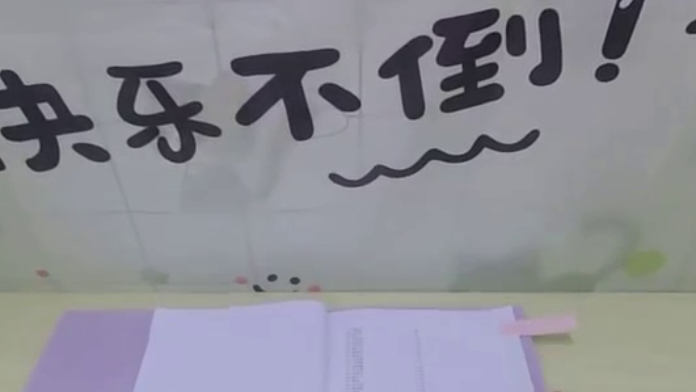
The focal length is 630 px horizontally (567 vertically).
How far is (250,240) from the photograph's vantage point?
26.70 inches

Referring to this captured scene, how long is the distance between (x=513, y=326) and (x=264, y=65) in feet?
1.28

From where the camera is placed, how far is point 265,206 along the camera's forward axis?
2.126ft

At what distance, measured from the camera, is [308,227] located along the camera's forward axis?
0.67 m

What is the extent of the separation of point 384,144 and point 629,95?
0.22 metres

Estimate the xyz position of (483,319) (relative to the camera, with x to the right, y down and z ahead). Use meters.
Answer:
(0.146, 0.147, 0.672)

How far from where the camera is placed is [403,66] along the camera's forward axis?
1.792 ft

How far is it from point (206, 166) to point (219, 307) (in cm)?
18.8

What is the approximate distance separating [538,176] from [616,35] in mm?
163

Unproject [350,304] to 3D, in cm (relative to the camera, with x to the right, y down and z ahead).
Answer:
(0.3, 13.3, 68.7)

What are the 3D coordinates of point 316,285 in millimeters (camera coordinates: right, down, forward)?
(-37, 115, 724)

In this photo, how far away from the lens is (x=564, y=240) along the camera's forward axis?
67.3 centimetres

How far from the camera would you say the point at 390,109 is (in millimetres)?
574

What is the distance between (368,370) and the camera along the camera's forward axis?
60.9cm

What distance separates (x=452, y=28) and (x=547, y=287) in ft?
1.17

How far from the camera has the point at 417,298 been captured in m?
0.71

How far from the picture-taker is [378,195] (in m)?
0.64
